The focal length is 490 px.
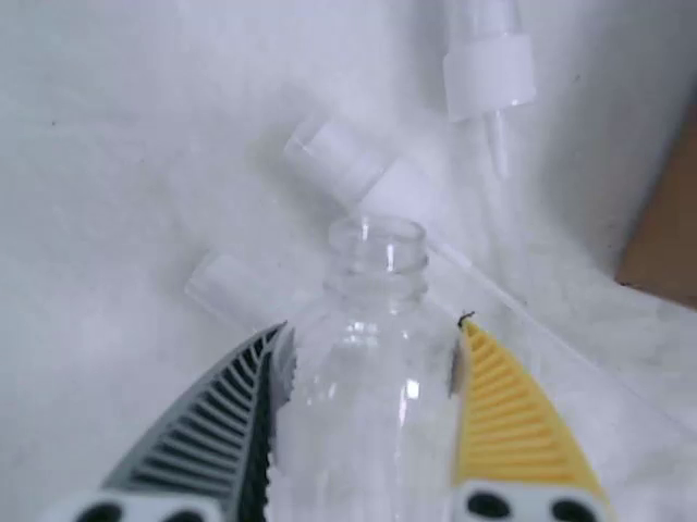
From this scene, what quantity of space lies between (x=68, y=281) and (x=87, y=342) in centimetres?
1.9

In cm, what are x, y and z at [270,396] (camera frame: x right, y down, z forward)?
(-2.1, 3.5, 12.8)

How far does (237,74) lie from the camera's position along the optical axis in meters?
0.14

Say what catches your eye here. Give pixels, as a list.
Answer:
- clear bottle (365,413)

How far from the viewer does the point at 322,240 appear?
0.14 m

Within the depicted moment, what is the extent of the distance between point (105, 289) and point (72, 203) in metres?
0.03

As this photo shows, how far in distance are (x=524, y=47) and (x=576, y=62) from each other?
2.0 centimetres

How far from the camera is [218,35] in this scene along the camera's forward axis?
0.446ft

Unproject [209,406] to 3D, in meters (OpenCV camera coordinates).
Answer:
(-0.032, 0.033, 0.113)

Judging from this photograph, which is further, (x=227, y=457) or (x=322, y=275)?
(x=322, y=275)

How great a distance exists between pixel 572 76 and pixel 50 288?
162mm

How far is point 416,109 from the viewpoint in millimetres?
139

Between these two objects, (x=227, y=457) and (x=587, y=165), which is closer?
(x=227, y=457)

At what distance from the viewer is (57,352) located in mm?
148

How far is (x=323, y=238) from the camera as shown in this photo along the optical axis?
14.3 cm

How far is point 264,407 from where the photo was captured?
0.398ft

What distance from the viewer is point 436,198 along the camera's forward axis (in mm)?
142
